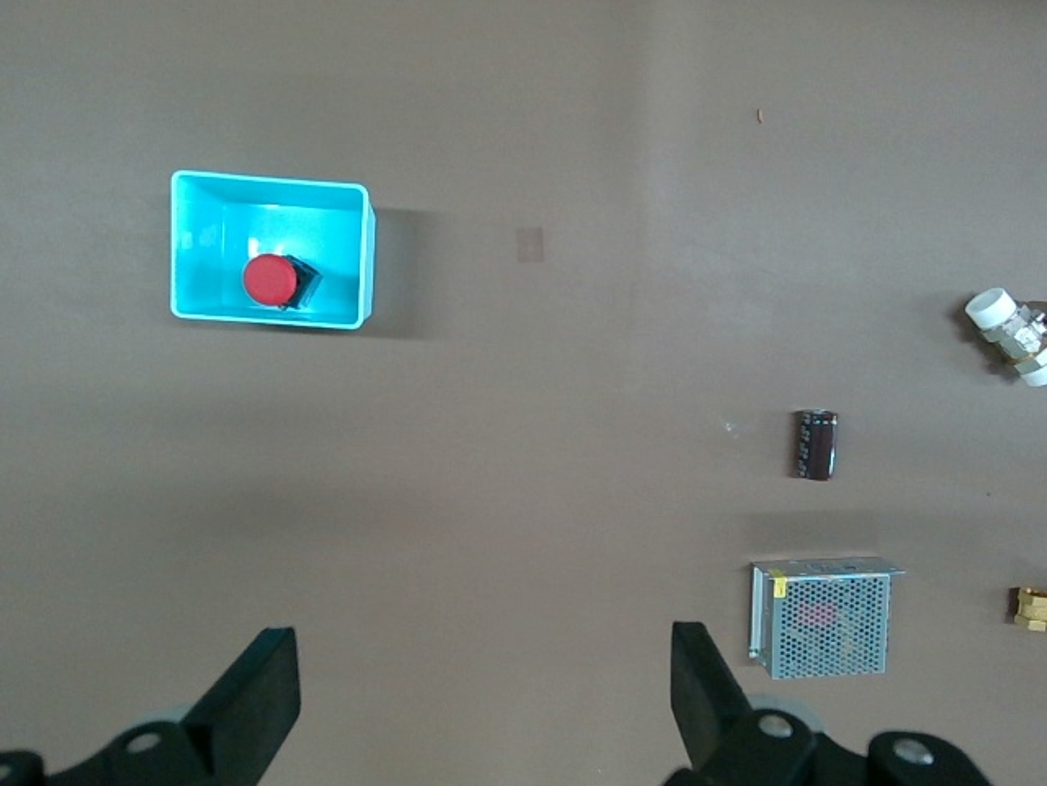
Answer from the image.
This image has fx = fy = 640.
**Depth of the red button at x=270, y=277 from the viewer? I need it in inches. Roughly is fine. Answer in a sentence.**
The red button at x=270, y=277 sits 19 inches from the camera.

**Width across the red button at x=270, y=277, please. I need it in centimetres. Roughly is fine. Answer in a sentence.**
A grasp on the red button at x=270, y=277 requires a jaw opening of about 4 centimetres.

